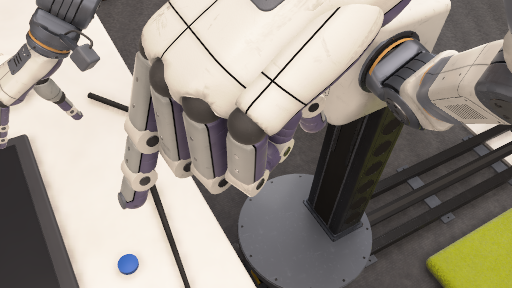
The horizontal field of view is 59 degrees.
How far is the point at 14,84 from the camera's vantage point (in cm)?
63.0

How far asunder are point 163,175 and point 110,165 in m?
0.13

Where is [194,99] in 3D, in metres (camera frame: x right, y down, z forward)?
(-0.022, -0.016, 0.165)

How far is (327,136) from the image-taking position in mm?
1307

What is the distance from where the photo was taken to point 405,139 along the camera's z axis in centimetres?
216.9

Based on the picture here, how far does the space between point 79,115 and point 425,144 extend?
5.869 feet

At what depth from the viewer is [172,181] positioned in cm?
104.2

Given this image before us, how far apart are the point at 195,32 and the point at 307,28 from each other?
0.04 metres

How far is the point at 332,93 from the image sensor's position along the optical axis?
86.3cm

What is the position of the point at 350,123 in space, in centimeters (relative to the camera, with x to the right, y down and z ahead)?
(24.5, -5.3, 118.2)

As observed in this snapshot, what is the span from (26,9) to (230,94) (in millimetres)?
1506

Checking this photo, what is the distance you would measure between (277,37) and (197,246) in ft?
2.73

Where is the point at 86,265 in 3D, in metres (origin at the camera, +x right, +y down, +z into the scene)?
(-0.335, 0.240, 0.901)

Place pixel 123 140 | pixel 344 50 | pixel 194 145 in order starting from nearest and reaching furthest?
pixel 344 50
pixel 194 145
pixel 123 140

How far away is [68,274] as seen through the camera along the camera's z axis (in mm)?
869

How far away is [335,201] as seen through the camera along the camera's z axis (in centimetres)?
140.6

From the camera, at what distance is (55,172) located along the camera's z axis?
3.408 feet

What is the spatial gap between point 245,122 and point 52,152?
1034 millimetres

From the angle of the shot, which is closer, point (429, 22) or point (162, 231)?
point (429, 22)

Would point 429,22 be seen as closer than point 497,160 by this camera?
Yes

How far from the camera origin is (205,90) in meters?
0.16

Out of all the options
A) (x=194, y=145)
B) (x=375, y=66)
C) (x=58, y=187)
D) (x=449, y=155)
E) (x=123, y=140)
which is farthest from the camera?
(x=449, y=155)

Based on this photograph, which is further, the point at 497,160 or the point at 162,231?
the point at 497,160
